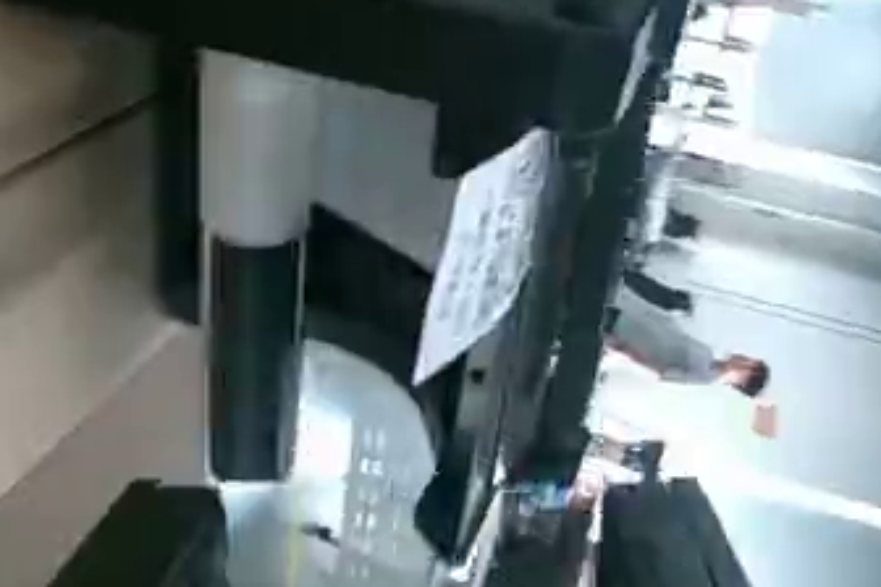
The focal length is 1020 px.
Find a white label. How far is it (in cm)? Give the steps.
Position in the image: (491, 229)
Endpoints: (458, 354), (516, 142)
Span in the image = sqrt((516 - 458)**2 + (354 - 142)**2) = 220 px
Physical span ~ 4.9 cm
Depth = focal length * physical span / span in the image = 1020 * 4.9 / 220 = 22.7 cm
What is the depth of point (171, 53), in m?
0.324
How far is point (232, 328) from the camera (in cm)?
27.8
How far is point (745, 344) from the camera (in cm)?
637.8
